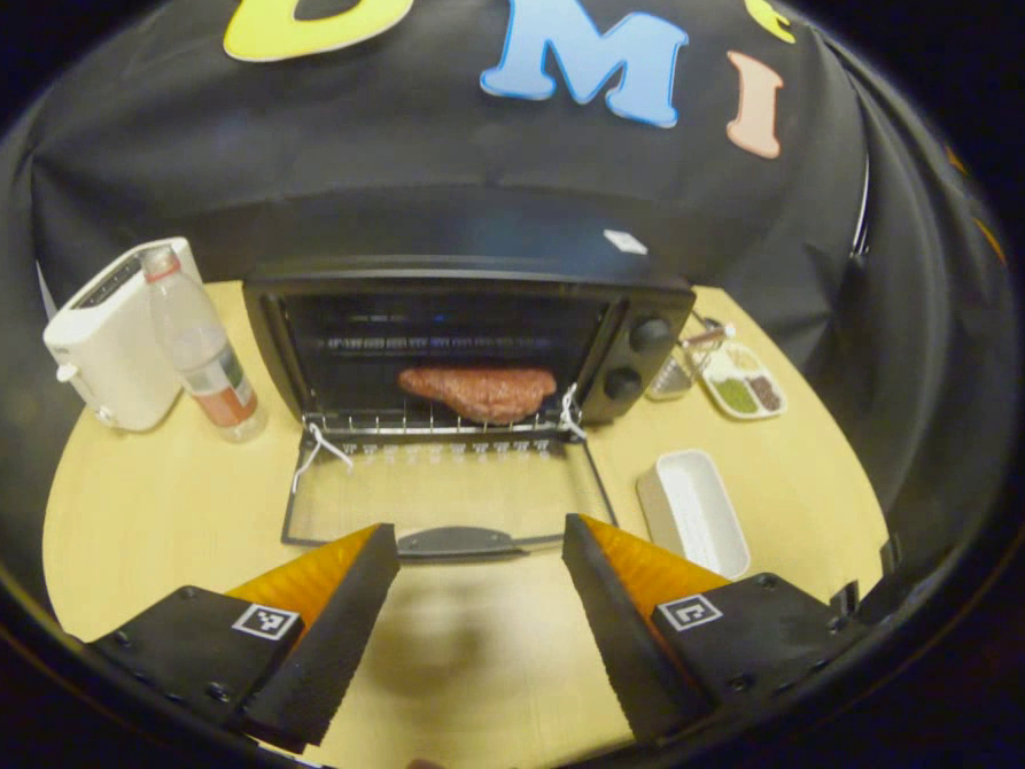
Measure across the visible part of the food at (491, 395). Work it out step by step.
Real size ≈ 11.3 cm
Edges: (413, 394), (548, 397)
Apparent size = √((548 - 413)² + (397 - 394)²) = 135 px
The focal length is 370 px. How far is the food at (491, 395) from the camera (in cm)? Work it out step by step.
Depth = focal length × real size / apparent size = 370 × 11.3 / 135 = 31.0 cm
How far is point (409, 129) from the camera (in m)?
0.416
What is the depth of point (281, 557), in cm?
23.9
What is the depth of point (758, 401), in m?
0.395
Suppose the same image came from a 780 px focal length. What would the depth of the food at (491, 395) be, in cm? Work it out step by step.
Depth = focal length × real size / apparent size = 780 × 11.3 / 135 = 65.3 cm
